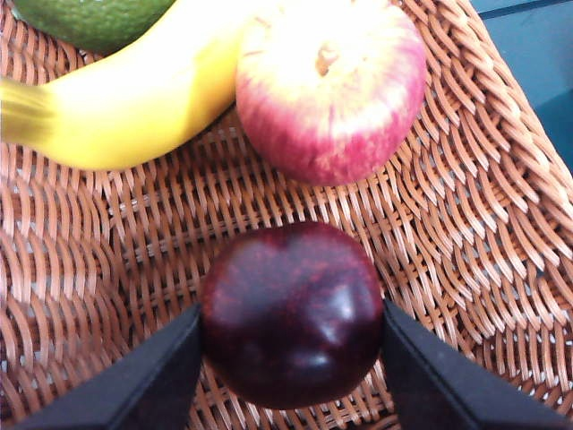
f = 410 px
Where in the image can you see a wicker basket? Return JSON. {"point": [466, 225]}
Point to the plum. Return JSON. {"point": [291, 313]}
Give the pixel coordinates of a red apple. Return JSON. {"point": [331, 85]}
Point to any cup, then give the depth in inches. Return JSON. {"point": null, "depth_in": null}
